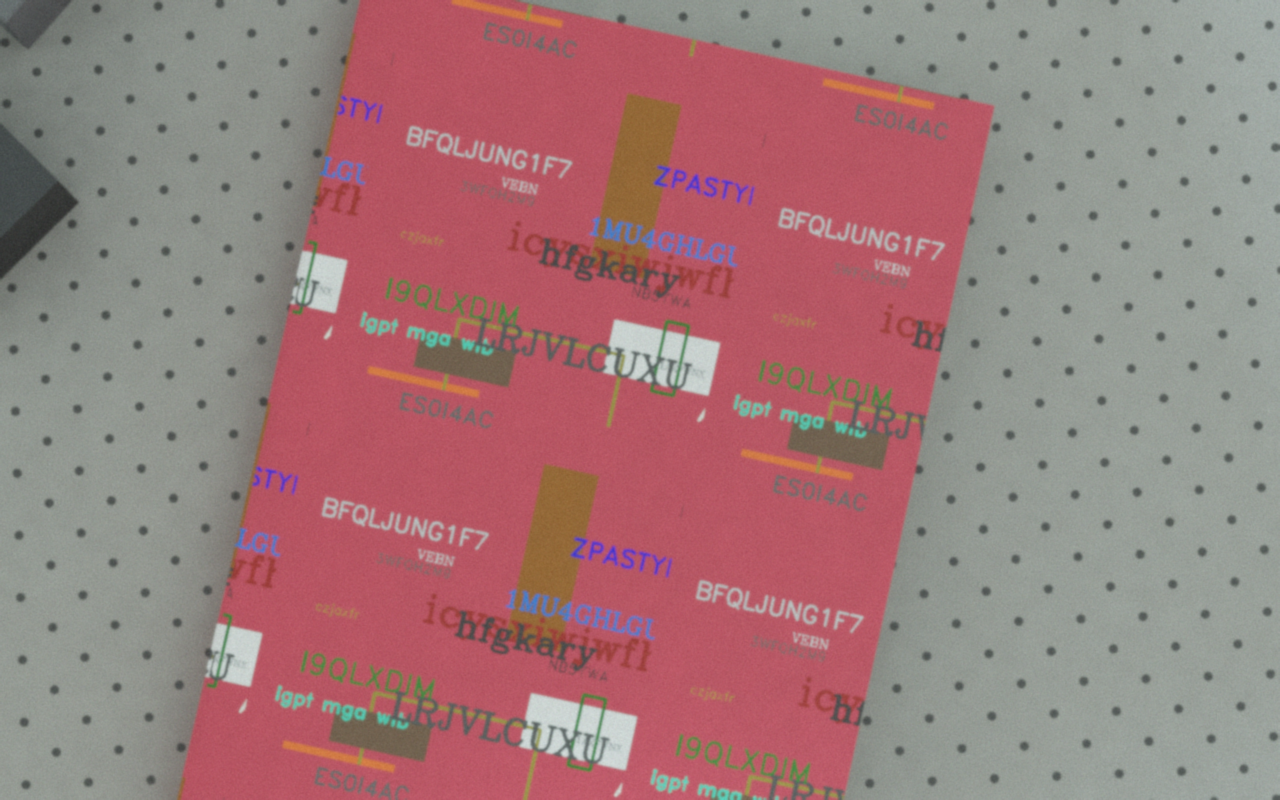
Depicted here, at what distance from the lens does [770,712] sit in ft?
3.876

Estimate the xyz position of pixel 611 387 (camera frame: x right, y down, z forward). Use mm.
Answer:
(-7, -3, 1188)

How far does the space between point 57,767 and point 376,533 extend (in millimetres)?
104

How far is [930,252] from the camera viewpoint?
3.907 feet

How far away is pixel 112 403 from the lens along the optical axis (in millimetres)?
1209

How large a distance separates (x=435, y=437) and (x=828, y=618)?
110 millimetres

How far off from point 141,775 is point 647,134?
0.688ft

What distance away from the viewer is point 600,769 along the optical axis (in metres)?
1.180

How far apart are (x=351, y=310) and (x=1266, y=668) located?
0.253 metres

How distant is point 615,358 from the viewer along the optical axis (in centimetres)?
118.8

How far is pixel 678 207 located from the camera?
1192 mm

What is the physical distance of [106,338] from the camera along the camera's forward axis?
1.211 m

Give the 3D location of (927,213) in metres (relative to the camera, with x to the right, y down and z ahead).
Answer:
(0.073, -0.048, 1.192)

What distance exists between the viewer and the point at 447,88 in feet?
3.917

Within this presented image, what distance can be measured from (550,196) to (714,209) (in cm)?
4.2

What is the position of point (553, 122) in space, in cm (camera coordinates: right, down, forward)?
(-2.2, -7.1, 119.3)

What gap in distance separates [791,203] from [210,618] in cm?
18.4

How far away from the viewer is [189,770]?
1180 millimetres
